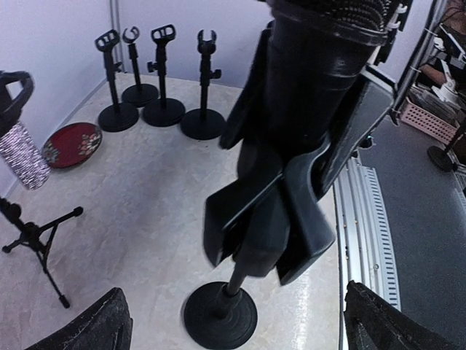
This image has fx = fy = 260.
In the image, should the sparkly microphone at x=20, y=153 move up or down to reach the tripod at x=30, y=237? down
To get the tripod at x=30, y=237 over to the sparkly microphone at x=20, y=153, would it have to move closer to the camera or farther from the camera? closer
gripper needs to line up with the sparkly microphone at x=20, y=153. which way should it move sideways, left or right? left
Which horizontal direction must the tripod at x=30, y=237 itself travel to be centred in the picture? right
